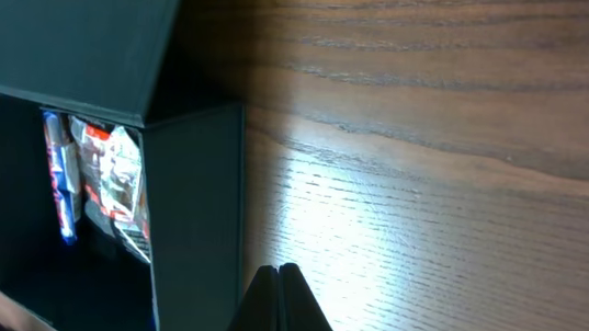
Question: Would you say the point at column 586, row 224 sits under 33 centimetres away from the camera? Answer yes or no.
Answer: Yes.

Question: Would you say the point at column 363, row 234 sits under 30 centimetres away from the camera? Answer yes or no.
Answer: Yes.

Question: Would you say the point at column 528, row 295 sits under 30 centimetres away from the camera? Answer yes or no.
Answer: Yes.

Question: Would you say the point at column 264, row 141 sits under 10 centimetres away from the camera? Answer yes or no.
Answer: No.

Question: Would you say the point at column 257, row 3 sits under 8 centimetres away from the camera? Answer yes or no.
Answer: No.

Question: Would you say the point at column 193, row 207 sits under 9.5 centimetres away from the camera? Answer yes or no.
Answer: No.

